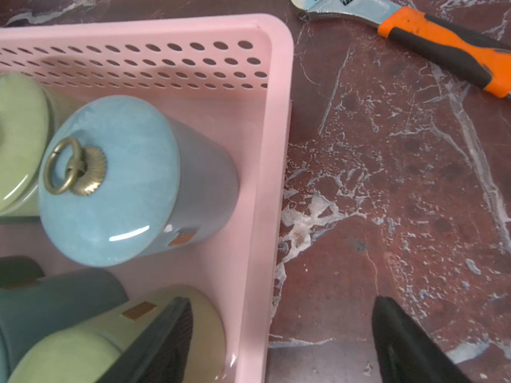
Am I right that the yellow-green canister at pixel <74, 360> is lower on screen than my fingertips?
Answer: Yes.
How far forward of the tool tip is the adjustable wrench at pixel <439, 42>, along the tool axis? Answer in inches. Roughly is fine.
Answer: Around 5 in.
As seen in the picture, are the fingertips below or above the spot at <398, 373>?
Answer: Above.
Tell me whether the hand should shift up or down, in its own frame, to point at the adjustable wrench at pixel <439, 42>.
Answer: Up.
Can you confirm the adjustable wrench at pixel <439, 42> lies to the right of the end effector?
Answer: Yes.
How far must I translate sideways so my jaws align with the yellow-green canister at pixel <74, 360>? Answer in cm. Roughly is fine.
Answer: Left by 9 cm.
